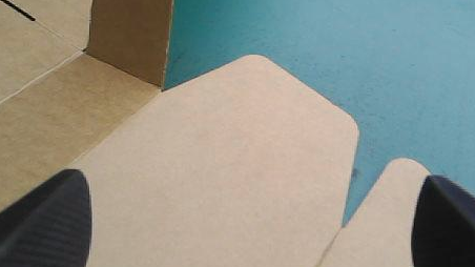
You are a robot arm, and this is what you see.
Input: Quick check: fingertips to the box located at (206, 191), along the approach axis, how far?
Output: 23.3 cm ahead.
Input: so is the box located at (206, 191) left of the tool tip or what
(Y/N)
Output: Y
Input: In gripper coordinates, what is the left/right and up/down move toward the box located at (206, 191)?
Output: Move the gripper 3.3 cm to the left and 15.1 cm down.
